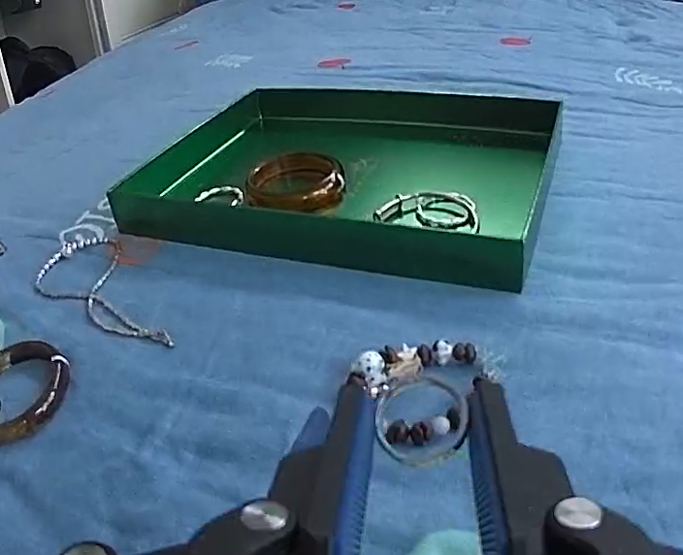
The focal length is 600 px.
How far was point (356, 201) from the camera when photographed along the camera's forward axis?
1.396 ft

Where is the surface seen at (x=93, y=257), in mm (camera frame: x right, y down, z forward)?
(-185, -13, 416)

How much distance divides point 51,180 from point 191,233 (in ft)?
0.84

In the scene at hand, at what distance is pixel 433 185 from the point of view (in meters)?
0.43

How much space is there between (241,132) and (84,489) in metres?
0.39

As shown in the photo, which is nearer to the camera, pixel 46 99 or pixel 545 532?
pixel 545 532

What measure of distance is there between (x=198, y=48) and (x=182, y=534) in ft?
2.90

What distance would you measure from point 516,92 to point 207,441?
490 millimetres

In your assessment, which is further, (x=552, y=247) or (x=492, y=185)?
(x=492, y=185)

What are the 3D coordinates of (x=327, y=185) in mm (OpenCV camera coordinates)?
(-11, -65, 425)

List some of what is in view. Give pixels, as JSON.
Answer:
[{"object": "thin silver wire hoop ring", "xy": [421, 418]}, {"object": "whole brown translucent bangle", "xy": [16, 392]}]

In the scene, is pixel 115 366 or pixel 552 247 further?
pixel 552 247

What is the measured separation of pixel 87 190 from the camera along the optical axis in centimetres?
51.6

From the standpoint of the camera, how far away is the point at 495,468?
0.09 metres

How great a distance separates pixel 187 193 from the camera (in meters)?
0.47

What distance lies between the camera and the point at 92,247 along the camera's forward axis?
426 millimetres

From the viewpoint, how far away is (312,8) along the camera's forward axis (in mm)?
1114

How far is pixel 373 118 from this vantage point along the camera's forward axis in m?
0.54
